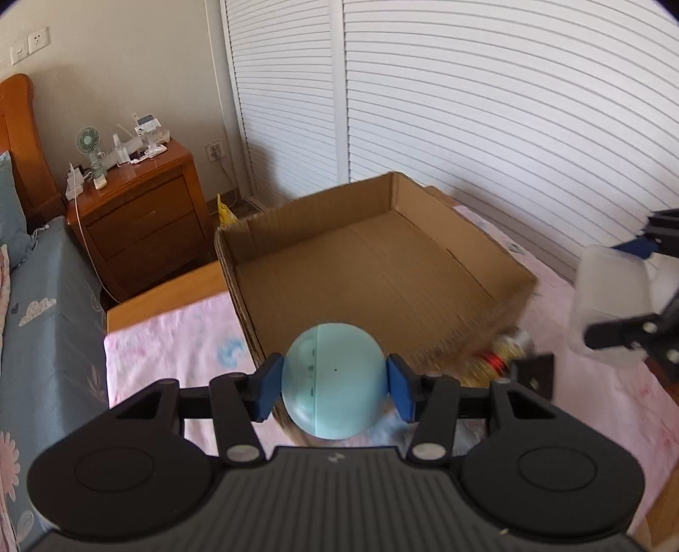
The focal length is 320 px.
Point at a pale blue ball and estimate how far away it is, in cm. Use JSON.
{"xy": [335, 380], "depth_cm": 12.7}
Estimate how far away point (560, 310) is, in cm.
31.1
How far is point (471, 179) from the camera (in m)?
0.542
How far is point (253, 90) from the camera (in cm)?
102.4
